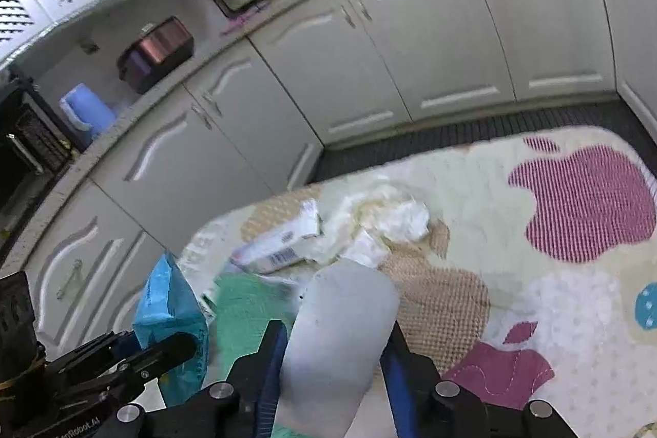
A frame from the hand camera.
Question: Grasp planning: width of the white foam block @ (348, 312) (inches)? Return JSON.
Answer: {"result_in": 1.2}

